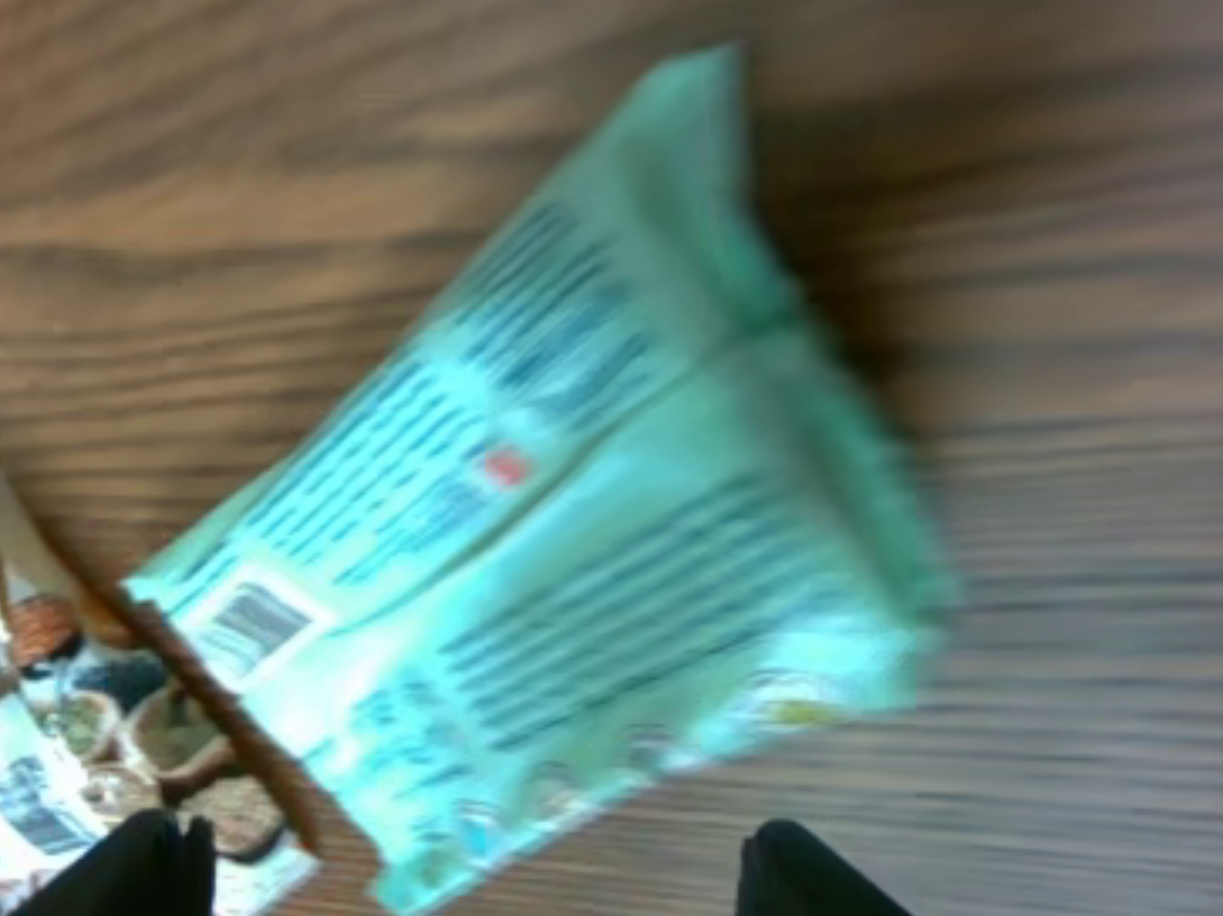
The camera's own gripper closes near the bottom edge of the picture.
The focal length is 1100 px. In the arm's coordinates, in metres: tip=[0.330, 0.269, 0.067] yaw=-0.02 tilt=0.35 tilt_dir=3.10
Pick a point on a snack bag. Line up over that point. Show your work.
Snack bag: pixel (571, 577)
Where the gripper would land: (606, 611)
Error right in the image ≈ -0.005 m
Error up in the image ≈ 0.003 m
Image right, in the arm's axes = (cos(yaw), sin(yaw)) = (cos(-0.02), sin(-0.02)) = (1.000, -0.020)
Image up, in the arm's axes = (-sin(yaw), cos(yaw)) = (0.020, 1.000)
Move = error right · image right + error up · image up = -0.005 · (1.000, -0.020) + 0.003 · (0.020, 1.000) = (-0.005, 0.003) m
Target = tip + move = (0.330, 0.269) + (-0.005, 0.003) = (0.325, 0.272) m
Length of the move = √((-0.005)² + 0.003²) = 0.006 m
Lined up before moving (within 0.02 m)? 0.006 < 0.02, so yes
